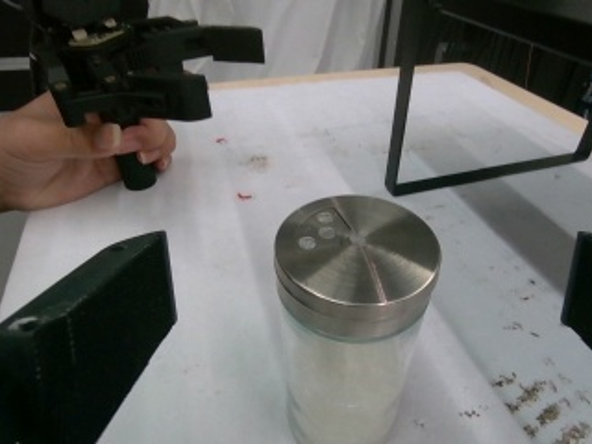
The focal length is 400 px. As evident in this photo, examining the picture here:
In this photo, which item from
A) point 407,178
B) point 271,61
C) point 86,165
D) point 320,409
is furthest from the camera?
point 271,61

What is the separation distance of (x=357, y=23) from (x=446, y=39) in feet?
1.509

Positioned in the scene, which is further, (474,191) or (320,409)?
(474,191)

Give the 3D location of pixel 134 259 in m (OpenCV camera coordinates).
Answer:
(-0.031, 0.007, 0.081)

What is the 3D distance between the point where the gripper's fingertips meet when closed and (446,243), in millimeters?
178

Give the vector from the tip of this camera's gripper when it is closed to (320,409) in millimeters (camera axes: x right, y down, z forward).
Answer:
(-10, 58, 27)

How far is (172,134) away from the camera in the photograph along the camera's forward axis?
1.062 ft

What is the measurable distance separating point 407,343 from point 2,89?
1.974 m

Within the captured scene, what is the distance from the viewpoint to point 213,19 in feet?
4.970

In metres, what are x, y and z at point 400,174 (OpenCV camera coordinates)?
(0.090, -0.040, 0.337)

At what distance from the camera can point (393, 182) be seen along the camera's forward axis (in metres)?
0.305

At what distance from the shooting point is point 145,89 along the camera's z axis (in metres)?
0.211

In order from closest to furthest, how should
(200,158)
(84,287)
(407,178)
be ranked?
1. (84,287)
2. (407,178)
3. (200,158)

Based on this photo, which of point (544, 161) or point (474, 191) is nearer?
point (474, 191)

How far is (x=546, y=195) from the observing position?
31.2 cm

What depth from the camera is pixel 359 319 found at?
4.02 inches

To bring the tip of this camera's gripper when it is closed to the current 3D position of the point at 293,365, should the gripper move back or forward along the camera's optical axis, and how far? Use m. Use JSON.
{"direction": "forward", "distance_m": 0.022}

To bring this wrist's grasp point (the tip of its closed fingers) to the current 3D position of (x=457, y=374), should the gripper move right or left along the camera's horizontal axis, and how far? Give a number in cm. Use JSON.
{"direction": "right", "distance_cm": 6.1}

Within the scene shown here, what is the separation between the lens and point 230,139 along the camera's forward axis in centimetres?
38.7

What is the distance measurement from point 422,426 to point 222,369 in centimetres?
9.7

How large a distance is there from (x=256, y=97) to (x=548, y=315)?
0.373m

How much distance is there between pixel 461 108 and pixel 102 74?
377 mm

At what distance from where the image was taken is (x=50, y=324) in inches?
2.39

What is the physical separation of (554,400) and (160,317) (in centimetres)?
18.6

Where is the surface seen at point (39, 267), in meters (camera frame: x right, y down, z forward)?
(-0.155, 0.028, 0.258)

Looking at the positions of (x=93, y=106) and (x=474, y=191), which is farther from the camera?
(x=474, y=191)

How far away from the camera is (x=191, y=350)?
209 mm
